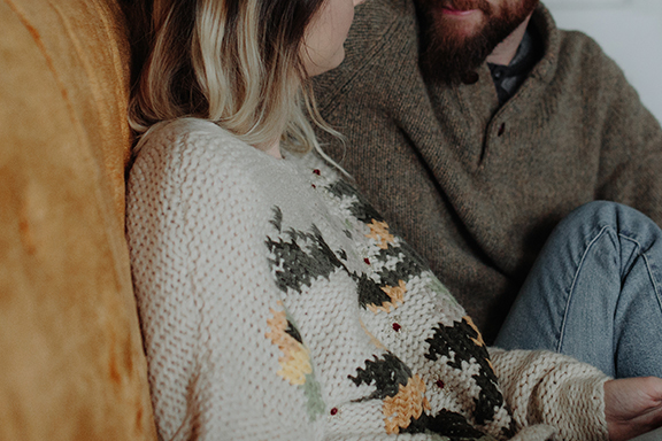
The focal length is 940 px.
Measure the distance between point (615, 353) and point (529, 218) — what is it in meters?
0.35

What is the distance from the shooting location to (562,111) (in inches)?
62.6

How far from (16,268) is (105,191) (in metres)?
0.19

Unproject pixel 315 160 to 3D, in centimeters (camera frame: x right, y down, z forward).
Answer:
(-2, -8, 124)

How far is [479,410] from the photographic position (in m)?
1.09

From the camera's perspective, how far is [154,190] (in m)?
0.84

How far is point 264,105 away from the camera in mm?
1060

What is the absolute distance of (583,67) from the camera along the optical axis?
1.64m

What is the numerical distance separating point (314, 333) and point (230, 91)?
0.96 ft

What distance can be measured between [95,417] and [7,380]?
0.34 feet

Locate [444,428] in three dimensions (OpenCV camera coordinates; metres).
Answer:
(0.12, 0.21, 0.99)

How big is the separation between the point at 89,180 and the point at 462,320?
58 centimetres

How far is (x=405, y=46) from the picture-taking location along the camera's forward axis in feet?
5.08

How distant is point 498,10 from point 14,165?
3.74 feet

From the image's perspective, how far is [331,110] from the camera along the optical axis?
1.53m

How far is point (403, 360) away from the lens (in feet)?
3.57

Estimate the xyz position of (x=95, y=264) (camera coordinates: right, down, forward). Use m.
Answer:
(-0.16, 0.03, 0.68)

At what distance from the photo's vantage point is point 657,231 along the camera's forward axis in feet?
4.15
